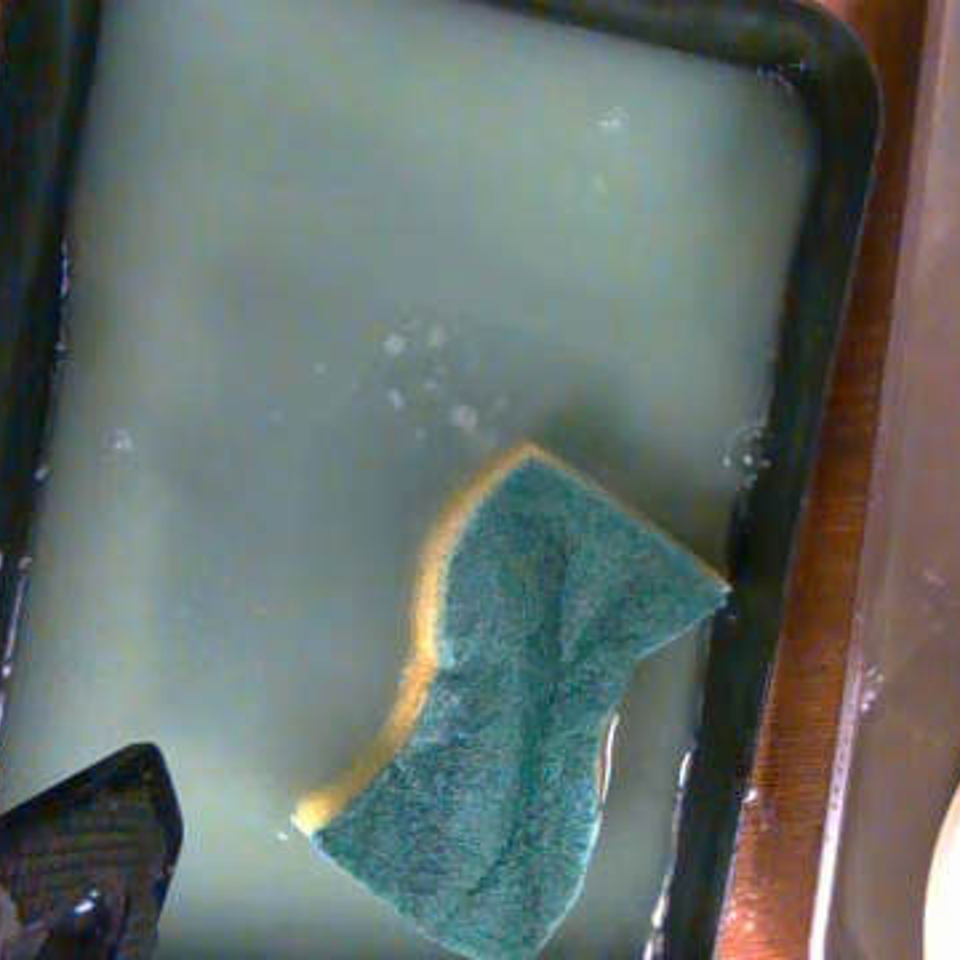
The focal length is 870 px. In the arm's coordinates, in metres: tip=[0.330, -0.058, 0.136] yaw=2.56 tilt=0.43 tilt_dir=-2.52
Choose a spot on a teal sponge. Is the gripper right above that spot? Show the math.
Teal sponge: pixel (457, 817)
Going straight down, the gripper lands at: (528, 589)
Offset right in the picture: about -0.018 m
Offset up in the picture: about -0.056 m
Picture right, in the arm's axes = (cos(yaw), sin(yaw)) = (cos(2.56), sin(2.56)) = (-0.836, 0.549)
Picture up, in the arm's axes = (-sin(yaw), cos(yaw)) = (-0.549, -0.836)
Move = offset right * picture right + offset up * picture up = -0.018 * (-0.836, 0.549) + (-0.056) * (-0.549, -0.836) = (0.046, 0.037) m
New position = tip + move = (0.330, -0.058) + (0.046, 0.037) = (0.376, -0.021) m
Length of the move = sqrt(0.046^2 + 0.037^2) = 0.059 m
Lined up (within 0.02 m)? 0.059 >= 0.02, so no
